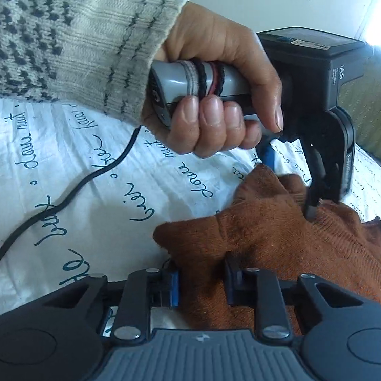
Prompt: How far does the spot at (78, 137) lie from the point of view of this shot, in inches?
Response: The spot at (78, 137) sits about 8.3 inches away.

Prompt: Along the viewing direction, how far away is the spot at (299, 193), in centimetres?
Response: Estimated at 25.8 centimetres.

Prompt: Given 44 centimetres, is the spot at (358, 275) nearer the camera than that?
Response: yes

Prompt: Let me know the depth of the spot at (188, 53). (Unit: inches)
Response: I'd estimate 4.7 inches.

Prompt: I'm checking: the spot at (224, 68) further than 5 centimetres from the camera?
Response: yes

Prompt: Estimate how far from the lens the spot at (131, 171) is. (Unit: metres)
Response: 0.203 metres, roughly.

